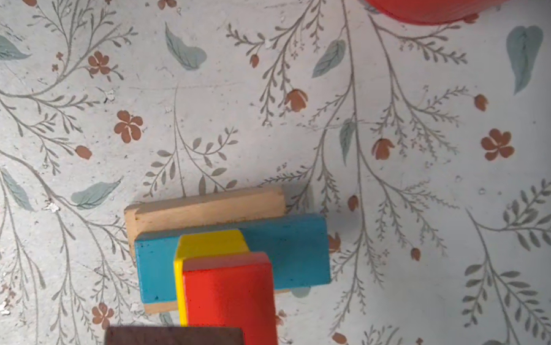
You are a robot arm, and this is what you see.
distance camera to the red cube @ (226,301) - 138 mm
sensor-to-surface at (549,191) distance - 268 mm
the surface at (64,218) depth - 217 mm
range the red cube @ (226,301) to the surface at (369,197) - 133 mm
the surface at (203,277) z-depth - 136 mm
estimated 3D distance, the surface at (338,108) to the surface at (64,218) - 164 mm
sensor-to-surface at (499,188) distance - 263 mm
